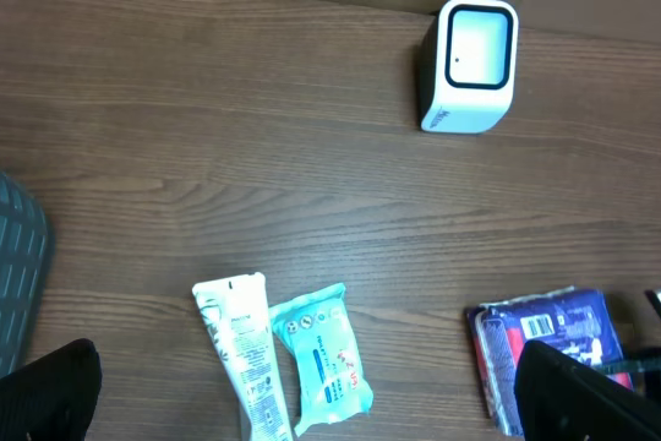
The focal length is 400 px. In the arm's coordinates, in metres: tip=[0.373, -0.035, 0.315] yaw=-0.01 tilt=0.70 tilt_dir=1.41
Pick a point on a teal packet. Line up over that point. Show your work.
Teal packet: pixel (312, 326)
Going straight down, the gripper lands at: (262, 328)
Gap right in the image: about 0.049 m
Gap up in the image: about 0.002 m
Image right, in the arm's axes = (cos(yaw), sin(yaw)) = (cos(-0.01), sin(-0.01)) = (1.000, -0.010)
Image up, in the arm's axes = (-sin(yaw), cos(yaw)) = (0.010, 1.000)
Move = gap right * image right + gap up * image up = 0.049 * (1.000, -0.010) + 0.002 * (0.010, 1.000) = (0.049, 0.002) m
Goal = tip + move = (0.373, -0.035) + (0.049, 0.002) = (0.422, -0.033) m
Length of the move = sqrt(0.049^2 + 0.002^2) = 0.049 m
Lined up before moving (within 0.02 m)? 0.049 >= 0.02, so no
